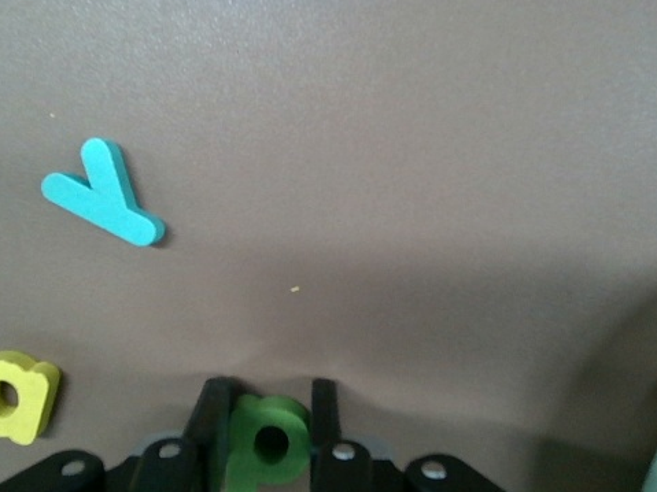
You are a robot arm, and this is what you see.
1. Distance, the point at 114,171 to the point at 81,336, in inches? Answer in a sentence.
The distance is about 2.1 inches.
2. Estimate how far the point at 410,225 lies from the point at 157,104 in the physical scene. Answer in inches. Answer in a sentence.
They're about 3.2 inches apart.
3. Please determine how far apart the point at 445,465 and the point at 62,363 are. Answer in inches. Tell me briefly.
Close to 4.6 inches.
